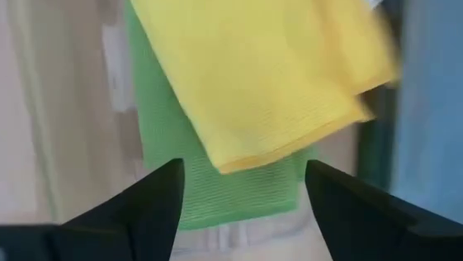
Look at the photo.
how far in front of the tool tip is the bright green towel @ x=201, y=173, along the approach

53 millimeters

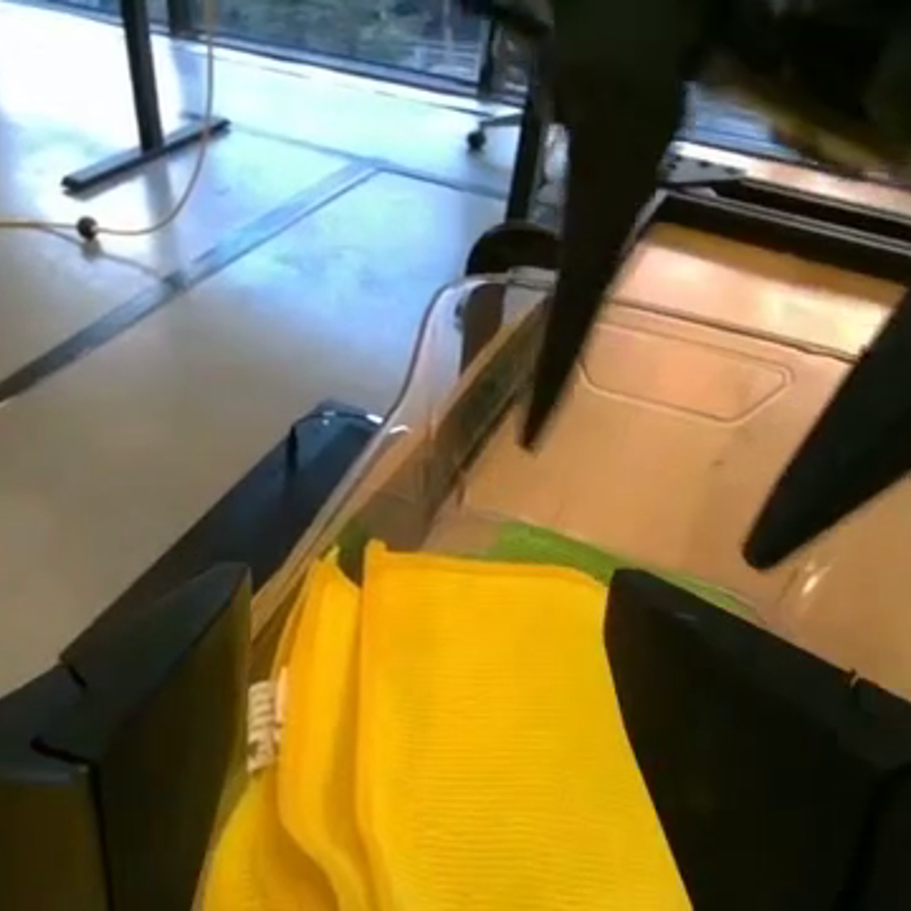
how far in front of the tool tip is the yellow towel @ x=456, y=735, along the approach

78 millimeters

